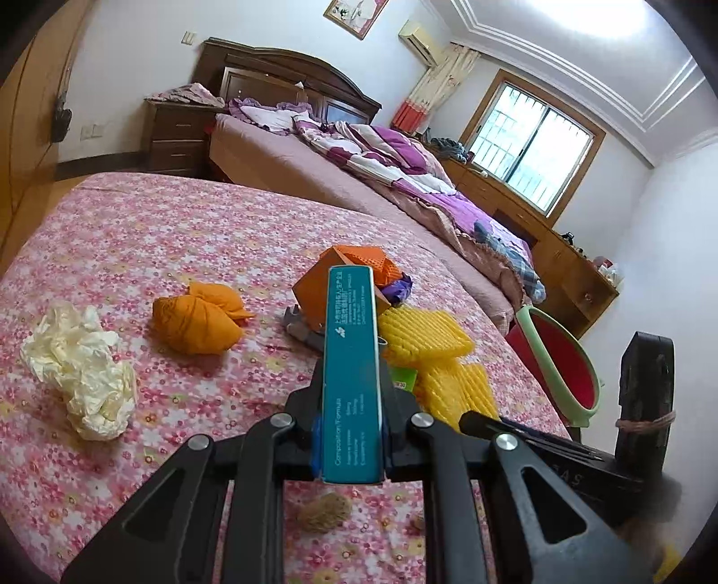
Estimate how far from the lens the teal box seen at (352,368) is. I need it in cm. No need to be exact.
9 centimeters
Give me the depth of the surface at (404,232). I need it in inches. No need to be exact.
19 inches
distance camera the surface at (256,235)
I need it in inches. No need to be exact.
11 inches
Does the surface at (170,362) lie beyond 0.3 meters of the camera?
nope
